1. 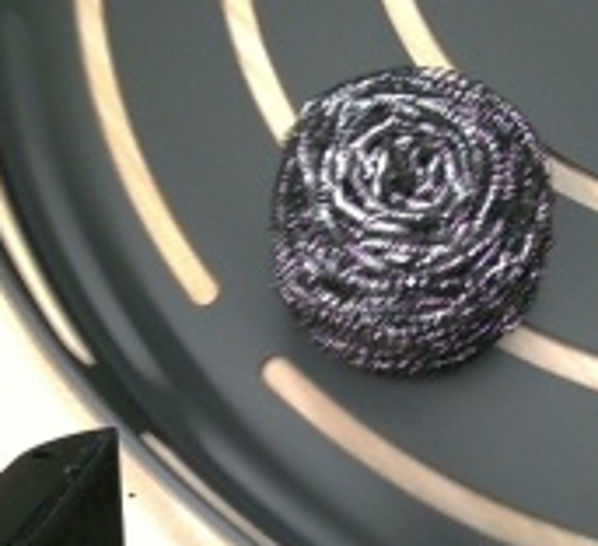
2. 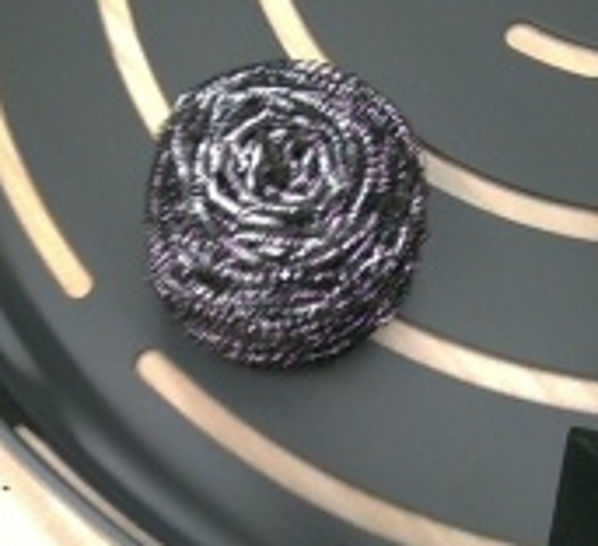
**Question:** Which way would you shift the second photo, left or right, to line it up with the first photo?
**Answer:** right

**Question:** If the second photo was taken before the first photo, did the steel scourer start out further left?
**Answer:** yes

